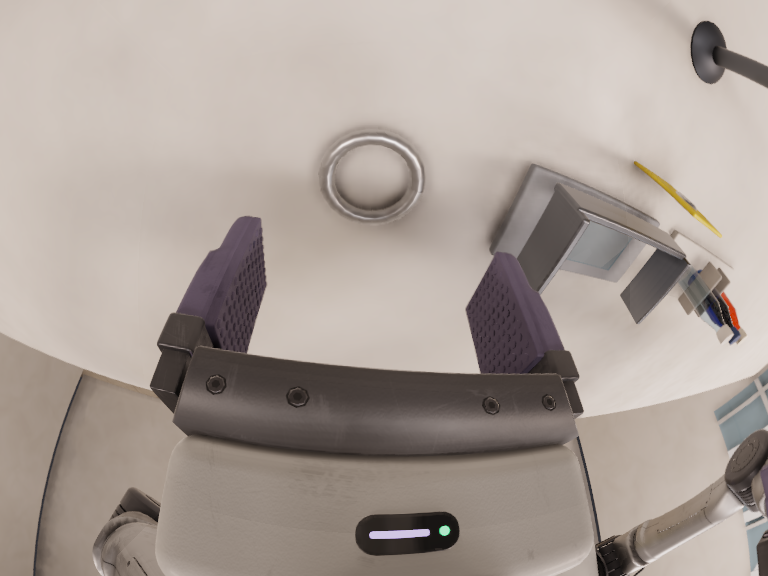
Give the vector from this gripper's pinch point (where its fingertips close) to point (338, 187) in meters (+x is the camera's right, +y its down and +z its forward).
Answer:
(-0.026, -0.055, 0.060)

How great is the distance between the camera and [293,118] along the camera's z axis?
15.6 cm

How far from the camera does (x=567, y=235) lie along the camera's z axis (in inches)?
5.76

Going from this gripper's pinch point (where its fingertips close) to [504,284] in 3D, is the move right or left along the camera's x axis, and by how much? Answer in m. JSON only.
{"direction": "right", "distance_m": 0.050}

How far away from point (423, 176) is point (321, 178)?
0.199 ft

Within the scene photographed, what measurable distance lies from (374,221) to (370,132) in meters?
0.059

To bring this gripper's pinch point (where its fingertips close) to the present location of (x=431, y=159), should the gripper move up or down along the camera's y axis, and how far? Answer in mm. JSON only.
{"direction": "up", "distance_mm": 70}

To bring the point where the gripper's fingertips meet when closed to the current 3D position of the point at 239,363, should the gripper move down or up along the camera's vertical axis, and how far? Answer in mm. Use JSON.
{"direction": "down", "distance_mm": 25}

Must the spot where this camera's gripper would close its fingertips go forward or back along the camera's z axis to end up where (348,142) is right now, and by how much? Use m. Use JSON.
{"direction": "forward", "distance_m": 0.029}

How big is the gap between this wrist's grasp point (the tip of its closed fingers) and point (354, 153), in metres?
0.085

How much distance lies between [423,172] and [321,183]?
0.061 m

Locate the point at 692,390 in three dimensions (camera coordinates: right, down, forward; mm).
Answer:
(1038, 345, 646)

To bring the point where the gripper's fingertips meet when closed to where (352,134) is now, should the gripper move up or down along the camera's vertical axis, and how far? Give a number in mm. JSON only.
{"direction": "up", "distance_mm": 77}

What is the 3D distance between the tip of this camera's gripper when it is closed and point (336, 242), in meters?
0.100

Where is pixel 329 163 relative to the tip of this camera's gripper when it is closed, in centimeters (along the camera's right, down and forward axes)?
(-2.8, -6.3, 3.7)

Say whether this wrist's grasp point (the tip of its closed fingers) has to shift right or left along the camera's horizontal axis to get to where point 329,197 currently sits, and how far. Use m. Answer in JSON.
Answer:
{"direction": "left", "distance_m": 0.030}

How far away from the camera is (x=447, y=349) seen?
1.076 feet

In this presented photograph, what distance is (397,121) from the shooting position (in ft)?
0.526

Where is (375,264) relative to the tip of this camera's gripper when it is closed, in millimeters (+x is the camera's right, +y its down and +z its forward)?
(-3, -10, 108)

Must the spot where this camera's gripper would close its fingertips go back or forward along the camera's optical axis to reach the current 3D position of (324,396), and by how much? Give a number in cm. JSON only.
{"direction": "back", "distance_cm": 7.0}
